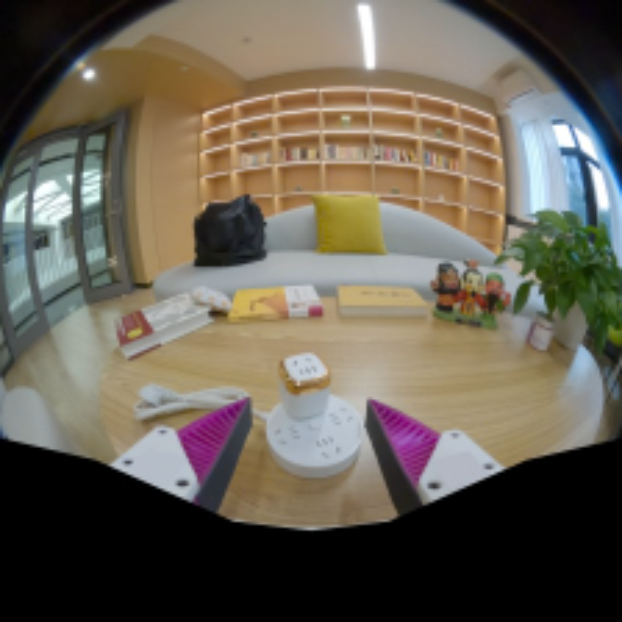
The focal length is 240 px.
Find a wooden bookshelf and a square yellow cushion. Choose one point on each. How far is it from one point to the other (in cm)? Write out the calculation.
Wooden bookshelf: at (442, 159), depth: about 216.2 cm
Square yellow cushion: at (345, 223), depth: about 129.9 cm
Offset in the image plane: about 191.4 cm
Depth offset = 216.2 - 129.9 = 86.3 cm
Distance = sqrt(offset in the image plane^2 + depth offset^2) = sqrt(191.4^2 + 86.3^2) = 210.0 cm
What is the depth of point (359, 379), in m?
0.335
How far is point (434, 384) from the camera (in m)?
0.309
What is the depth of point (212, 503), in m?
0.067
